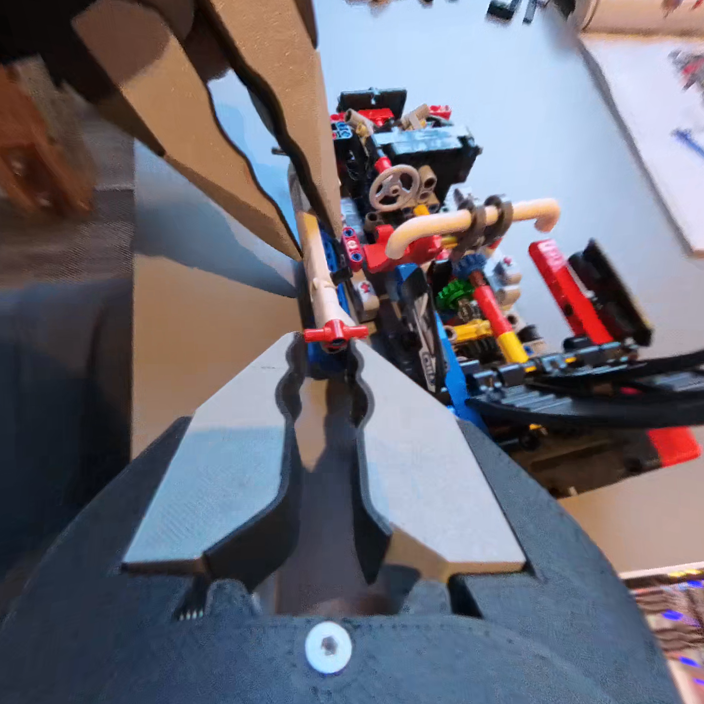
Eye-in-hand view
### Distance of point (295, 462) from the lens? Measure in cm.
15.7 centimetres

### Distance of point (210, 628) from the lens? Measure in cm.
4.7 centimetres

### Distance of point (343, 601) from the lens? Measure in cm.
14.4 centimetres

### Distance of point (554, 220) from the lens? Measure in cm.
17.7 centimetres

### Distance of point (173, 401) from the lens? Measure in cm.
17.3 centimetres

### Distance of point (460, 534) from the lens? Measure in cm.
6.7 centimetres

